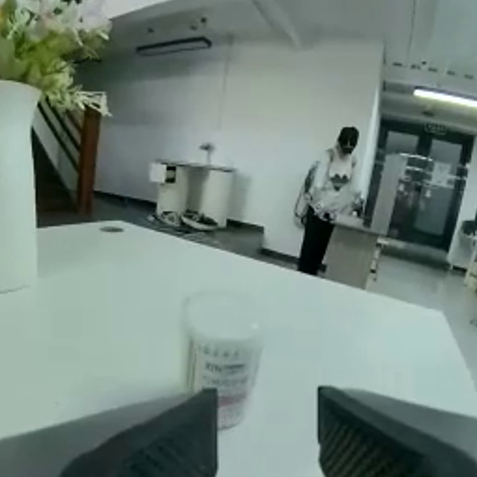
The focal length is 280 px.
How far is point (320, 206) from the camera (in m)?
2.587
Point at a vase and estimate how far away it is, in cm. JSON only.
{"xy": [4, 210], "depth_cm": 25.2}
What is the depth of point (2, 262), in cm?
26.0
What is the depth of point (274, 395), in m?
0.217
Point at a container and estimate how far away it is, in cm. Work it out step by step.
Pixel: (223, 354)
Edges: (186, 361), (259, 361)
Apparent size = 259 − 186 = 73 px
Physical size ≈ 4.4 cm
Distance = focal length × physical size / apparent size = 280 × 4.4 / 73 = 16.9 cm
